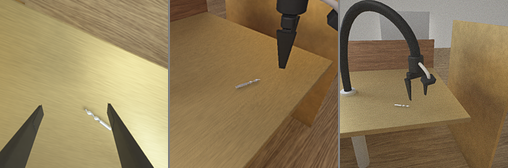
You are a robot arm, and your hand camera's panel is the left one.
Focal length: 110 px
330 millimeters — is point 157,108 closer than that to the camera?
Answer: Yes
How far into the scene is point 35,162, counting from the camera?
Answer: Roughly 344 millimeters
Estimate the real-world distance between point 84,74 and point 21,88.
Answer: Roughly 137 millimeters
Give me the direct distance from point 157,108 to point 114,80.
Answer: Roughly 125 millimeters
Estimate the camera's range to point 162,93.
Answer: Roughly 243 millimeters
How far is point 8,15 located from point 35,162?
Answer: Roughly 386 millimeters
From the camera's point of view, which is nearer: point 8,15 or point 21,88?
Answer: Point 8,15
